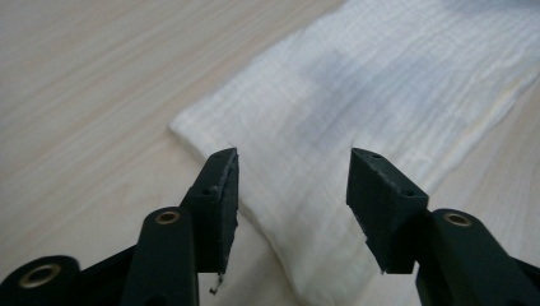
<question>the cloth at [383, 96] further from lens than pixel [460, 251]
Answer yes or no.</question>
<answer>yes</answer>
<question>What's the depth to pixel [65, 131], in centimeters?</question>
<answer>It's roughly 18.4 cm from the lens.</answer>
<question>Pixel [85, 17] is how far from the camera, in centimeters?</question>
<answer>About 24.3 cm.</answer>
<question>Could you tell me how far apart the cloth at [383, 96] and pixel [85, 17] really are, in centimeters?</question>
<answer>Around 26.1 cm.</answer>
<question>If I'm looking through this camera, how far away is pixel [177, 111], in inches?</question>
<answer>Maybe 7.4 in.</answer>
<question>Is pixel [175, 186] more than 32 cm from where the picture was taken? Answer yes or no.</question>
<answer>no</answer>
